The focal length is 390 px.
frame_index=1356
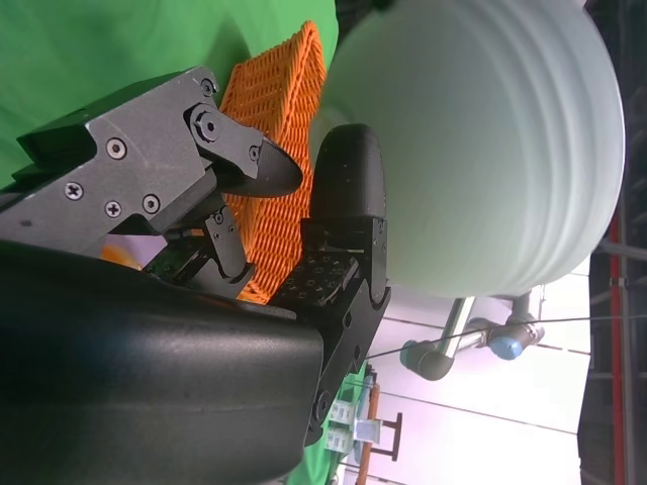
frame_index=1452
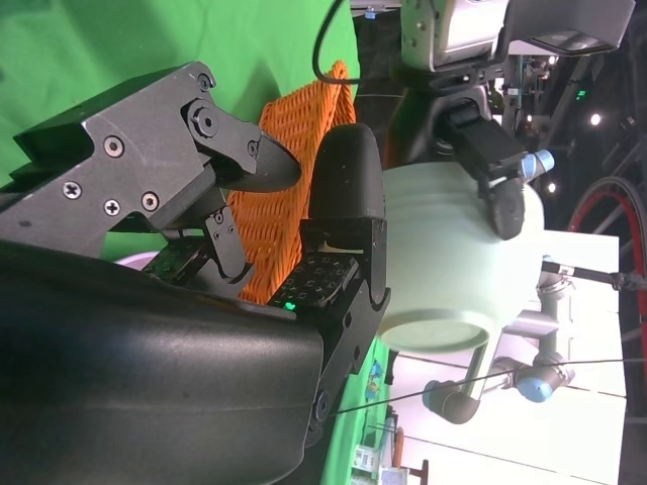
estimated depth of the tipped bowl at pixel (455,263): 283 mm
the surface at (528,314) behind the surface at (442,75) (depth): 1300 mm
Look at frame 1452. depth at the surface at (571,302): 1561 mm
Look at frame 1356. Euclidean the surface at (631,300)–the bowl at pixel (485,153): 3696 mm
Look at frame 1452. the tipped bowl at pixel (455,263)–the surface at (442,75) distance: 131 mm
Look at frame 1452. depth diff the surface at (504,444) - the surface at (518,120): -3542 mm
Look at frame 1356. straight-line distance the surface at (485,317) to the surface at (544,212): 1643 mm
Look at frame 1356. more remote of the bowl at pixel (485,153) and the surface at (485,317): the surface at (485,317)
